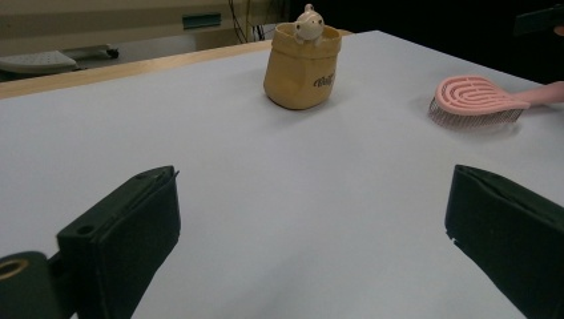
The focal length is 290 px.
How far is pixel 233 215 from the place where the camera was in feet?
0.66

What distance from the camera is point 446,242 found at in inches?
7.94

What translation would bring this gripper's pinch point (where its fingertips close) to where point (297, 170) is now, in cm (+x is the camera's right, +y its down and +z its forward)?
(0.3, 0.2, 13.4)

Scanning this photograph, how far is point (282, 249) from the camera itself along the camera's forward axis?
18.4 centimetres

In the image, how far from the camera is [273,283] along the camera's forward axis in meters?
0.17

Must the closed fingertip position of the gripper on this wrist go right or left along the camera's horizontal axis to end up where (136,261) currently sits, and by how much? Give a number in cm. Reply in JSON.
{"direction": "left", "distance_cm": 4.5}

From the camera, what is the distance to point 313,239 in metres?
0.19

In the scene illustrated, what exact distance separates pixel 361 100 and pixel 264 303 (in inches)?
11.18

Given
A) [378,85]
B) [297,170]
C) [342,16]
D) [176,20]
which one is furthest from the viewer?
[342,16]

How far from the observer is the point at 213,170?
23.6 cm

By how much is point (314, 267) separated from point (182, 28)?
5.015ft

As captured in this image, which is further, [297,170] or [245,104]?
[245,104]

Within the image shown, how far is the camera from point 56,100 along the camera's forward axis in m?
0.30

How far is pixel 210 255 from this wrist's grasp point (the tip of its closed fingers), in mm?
96

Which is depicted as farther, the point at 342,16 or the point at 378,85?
the point at 342,16

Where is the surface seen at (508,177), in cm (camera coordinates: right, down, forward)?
(21.4, 1.7, 27.0)

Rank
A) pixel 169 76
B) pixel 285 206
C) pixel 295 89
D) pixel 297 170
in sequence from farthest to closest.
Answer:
pixel 169 76
pixel 295 89
pixel 297 170
pixel 285 206

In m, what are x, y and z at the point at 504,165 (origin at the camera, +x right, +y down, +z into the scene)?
(0.222, 0.006, 0.285)

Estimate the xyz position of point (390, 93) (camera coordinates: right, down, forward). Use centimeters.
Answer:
(14.8, -9.1, 39.4)

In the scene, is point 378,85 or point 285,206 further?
point 378,85

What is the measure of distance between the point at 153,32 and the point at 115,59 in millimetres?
701

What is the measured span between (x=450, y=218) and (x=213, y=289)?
12.7 centimetres

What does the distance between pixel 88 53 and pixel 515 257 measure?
219.1 centimetres

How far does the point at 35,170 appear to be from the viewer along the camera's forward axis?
0.22m

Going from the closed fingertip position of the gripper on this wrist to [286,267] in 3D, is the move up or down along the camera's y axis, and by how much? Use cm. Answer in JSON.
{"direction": "down", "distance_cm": 5.8}

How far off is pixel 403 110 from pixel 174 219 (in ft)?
1.10

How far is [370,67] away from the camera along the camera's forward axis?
0.47m
